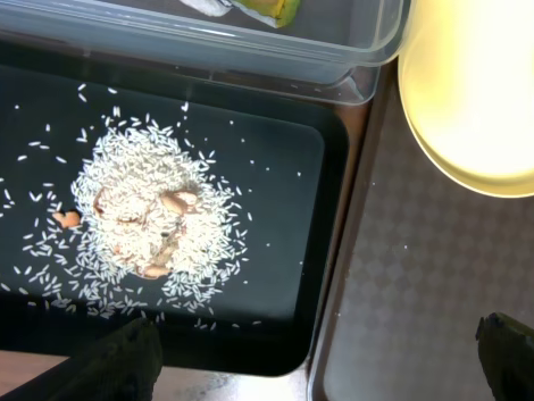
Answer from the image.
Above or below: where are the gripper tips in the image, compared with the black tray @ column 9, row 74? below
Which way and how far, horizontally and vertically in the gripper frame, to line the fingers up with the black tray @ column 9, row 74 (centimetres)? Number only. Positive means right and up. [-20.6, 4.3]
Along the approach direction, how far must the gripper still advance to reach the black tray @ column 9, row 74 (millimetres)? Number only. 188
